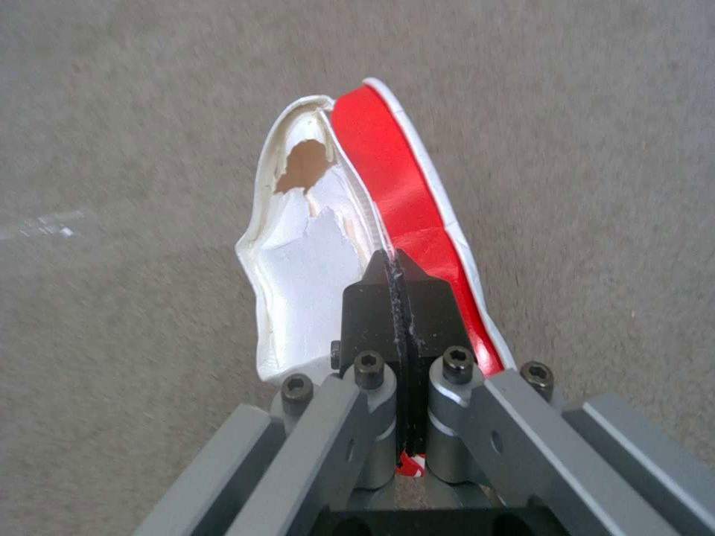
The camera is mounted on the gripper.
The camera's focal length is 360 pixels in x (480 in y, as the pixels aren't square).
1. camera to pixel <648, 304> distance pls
206 mm or so.
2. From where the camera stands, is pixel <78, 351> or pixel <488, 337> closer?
Pixel <488, 337> sits closer.
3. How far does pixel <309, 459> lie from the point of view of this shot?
68 mm.
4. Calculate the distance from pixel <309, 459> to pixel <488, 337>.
Roughly 92 mm.
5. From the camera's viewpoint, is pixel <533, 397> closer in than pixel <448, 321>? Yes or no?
Yes
